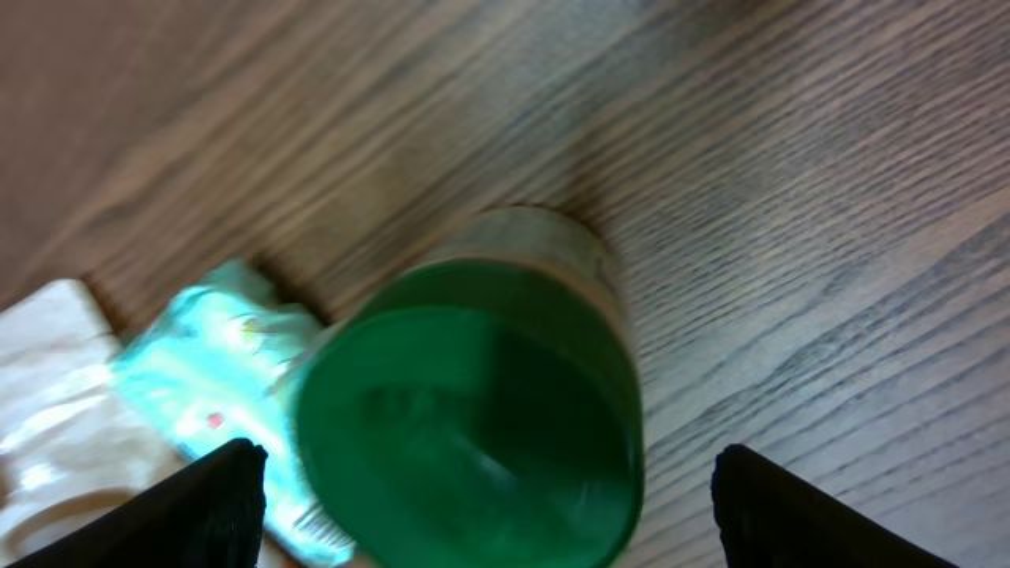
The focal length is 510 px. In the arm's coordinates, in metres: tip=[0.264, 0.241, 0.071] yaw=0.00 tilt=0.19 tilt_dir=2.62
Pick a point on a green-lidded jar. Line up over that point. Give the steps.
Green-lidded jar: pixel (471, 401)
Where the gripper would land: (499, 469)
Offset right in the image ≈ -0.004 m
Offset up in the image ≈ 0.016 m
Image right, in the arm's axes = (cos(yaw), sin(yaw)) = (cos(0.00), sin(0.00)) = (1.000, 0.000)
Image up, in the arm's axes = (-sin(yaw), cos(yaw)) = (0.000, 1.000)
Move = offset right × image right + offset up × image up = -0.004 × (1.000, 0.000) + 0.016 × (0.000, 1.000) = (-0.004, 0.016) m
Goal = tip + move = (0.264, 0.241) + (-0.004, 0.016) = (0.260, 0.257) m
Distance to move = √((-0.004)² + 0.016²) = 0.016 m
Lined up before moving (within 0.02 m)? 0.016 < 0.02, so yes
